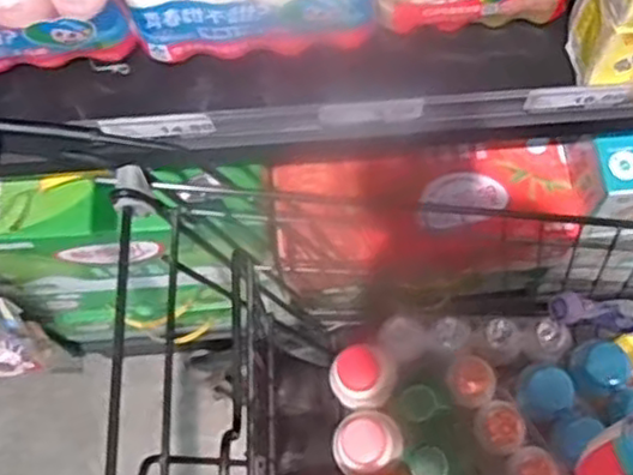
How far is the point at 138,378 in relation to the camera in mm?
1283

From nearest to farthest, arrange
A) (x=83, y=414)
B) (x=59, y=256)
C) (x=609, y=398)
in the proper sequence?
(x=609, y=398) < (x=59, y=256) < (x=83, y=414)

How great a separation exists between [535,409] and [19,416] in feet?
3.003

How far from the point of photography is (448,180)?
0.903 metres

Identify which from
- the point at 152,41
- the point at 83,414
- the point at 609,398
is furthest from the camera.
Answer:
the point at 83,414

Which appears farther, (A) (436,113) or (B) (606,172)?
(B) (606,172)

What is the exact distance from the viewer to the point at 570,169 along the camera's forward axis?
91.1 centimetres

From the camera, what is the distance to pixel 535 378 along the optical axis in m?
0.747

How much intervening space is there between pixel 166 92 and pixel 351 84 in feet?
0.566

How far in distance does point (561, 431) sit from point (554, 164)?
0.328 metres

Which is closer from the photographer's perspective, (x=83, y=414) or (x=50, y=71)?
(x=50, y=71)

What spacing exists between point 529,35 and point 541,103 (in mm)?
85

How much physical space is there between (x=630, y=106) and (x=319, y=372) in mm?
406

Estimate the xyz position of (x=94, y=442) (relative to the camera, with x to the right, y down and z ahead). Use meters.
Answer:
(-0.365, 0.337, 1.327)

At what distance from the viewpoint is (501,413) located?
729 millimetres

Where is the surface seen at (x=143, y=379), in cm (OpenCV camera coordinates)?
(-27.7, 22.8, 128.4)

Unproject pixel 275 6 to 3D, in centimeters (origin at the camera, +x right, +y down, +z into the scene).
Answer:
(-3.4, -19.3, 64.0)

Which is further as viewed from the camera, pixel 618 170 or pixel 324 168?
pixel 324 168

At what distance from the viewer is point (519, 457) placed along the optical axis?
72.6 centimetres

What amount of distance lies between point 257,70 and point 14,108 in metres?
0.225

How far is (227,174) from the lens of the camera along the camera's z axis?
83.0cm

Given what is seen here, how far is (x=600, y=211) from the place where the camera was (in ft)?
2.740

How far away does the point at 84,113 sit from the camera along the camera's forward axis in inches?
27.88
